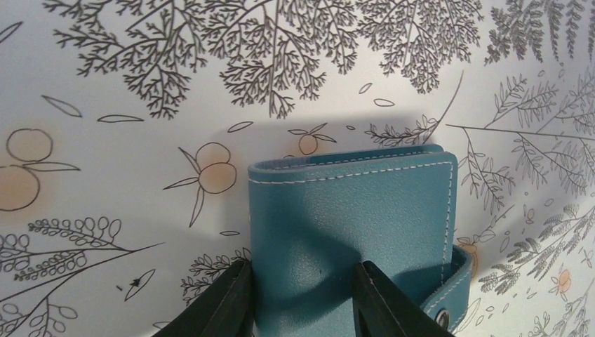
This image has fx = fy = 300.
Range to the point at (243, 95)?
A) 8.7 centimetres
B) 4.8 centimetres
A
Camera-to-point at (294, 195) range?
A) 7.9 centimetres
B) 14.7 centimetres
A
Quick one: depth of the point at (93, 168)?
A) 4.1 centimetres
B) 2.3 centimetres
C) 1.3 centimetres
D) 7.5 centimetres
D
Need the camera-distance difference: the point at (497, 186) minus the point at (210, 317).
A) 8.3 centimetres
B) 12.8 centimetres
A
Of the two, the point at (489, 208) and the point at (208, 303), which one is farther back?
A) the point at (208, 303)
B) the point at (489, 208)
B
